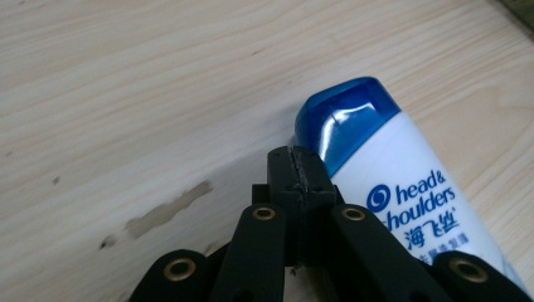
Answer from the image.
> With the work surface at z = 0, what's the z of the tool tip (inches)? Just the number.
0.6
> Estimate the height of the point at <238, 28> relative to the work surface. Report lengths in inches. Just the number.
0.0
